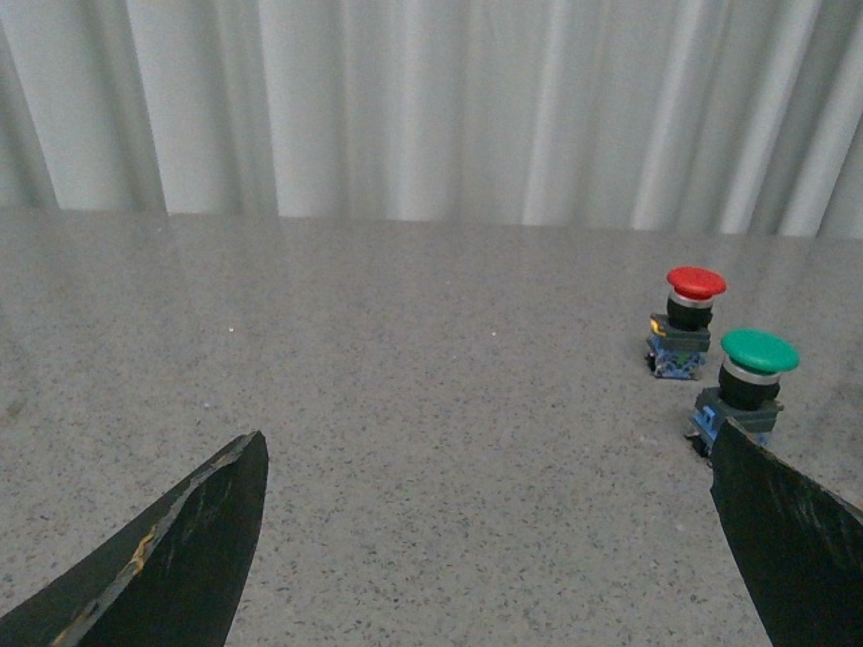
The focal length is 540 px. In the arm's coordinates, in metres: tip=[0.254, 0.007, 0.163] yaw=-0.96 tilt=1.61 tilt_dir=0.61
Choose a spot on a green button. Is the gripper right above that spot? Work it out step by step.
Green button: pixel (747, 384)
Spot straight below the gripper: below the picture
Gap right in the picture ~ 0.164 m
Gap up in the picture ~ 0.159 m
Picture right, in the arm's axes = (cos(yaw), sin(yaw)) = (cos(-0.96), sin(-0.96)) = (0.574, -0.819)
Picture up, in the arm's axes = (-sin(yaw), cos(yaw)) = (0.819, 0.574)
Move = gap right * picture right + gap up * picture up = 0.164 * (0.574, -0.819) + 0.159 * (0.819, 0.574) = (0.224, -0.043) m
Target = tip + move = (0.254, 0.007) + (0.224, -0.043) = (0.478, -0.036) m
Distance to move = sqrt(0.224**2 + (-0.043)**2) = 0.228 m
Lined up (within 0.02 m)? 0.228 >= 0.02, so no
